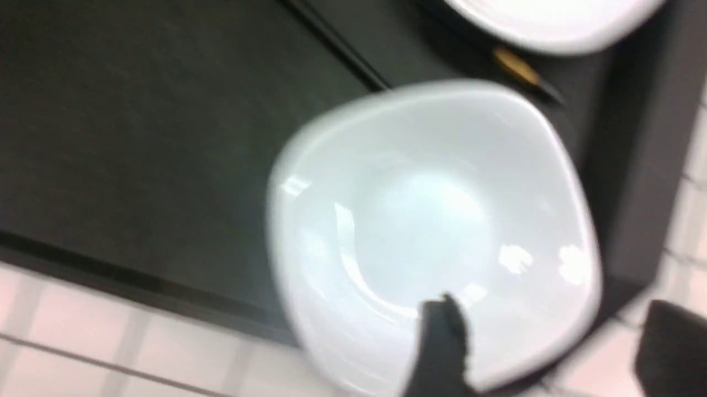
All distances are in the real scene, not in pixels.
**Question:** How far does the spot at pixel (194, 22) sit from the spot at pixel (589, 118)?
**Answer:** About 7.8 inches.

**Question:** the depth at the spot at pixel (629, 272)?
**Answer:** About 9.0 inches.

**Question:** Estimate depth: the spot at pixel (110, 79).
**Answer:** About 9.2 inches.

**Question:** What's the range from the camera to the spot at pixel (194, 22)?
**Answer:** About 9.5 inches.

